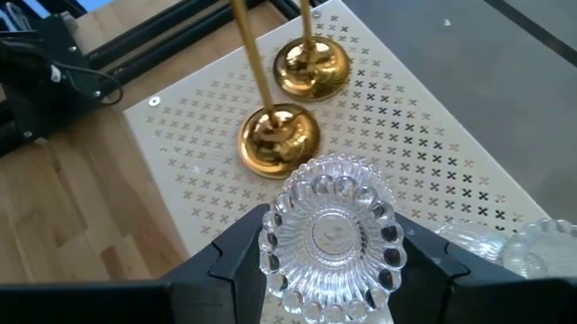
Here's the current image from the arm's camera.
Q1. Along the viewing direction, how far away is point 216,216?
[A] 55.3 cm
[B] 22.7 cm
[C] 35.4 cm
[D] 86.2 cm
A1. B

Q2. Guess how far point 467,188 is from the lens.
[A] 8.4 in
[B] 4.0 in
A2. A

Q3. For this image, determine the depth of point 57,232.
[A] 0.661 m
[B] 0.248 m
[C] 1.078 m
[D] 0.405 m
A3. D

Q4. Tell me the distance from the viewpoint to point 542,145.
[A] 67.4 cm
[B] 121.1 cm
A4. B

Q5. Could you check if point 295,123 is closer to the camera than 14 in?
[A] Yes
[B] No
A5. A

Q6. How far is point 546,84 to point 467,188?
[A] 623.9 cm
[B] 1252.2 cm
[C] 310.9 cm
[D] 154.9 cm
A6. D

